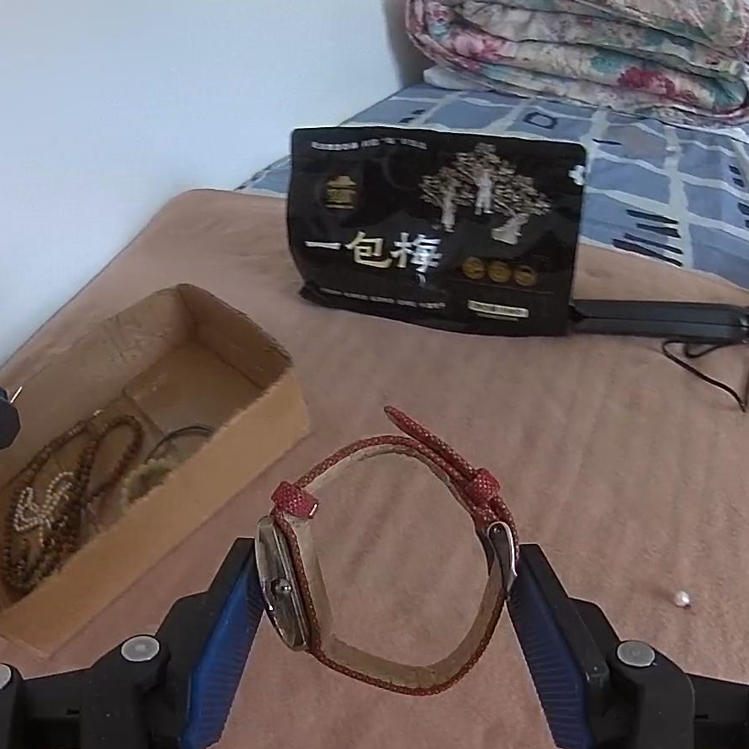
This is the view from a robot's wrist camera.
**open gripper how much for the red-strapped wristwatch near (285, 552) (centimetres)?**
5.7

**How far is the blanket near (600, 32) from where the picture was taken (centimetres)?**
73.2

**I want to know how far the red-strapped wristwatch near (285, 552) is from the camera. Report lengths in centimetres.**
11.0

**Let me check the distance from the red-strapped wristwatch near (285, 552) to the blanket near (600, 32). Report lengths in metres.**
1.069

